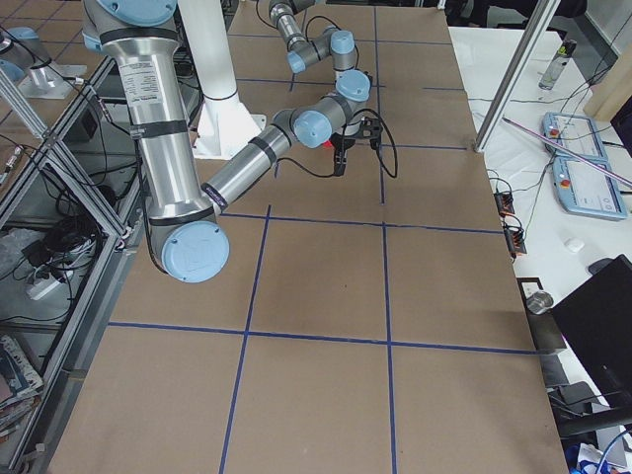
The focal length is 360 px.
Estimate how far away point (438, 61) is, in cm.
182.5
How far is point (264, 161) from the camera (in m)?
0.86
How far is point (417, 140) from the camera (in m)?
1.49
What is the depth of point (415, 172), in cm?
138.3
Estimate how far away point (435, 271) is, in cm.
113.9
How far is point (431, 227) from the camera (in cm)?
123.4
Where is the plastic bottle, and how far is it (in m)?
(551, 77), 1.812 m
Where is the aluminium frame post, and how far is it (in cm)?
(524, 59), 111.5 cm
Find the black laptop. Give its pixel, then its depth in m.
(595, 322), 0.859 m
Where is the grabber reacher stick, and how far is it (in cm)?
(592, 164), 150.1 cm
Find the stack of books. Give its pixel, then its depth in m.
(21, 387), 1.533 m
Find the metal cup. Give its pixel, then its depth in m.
(538, 303), 1.086 m
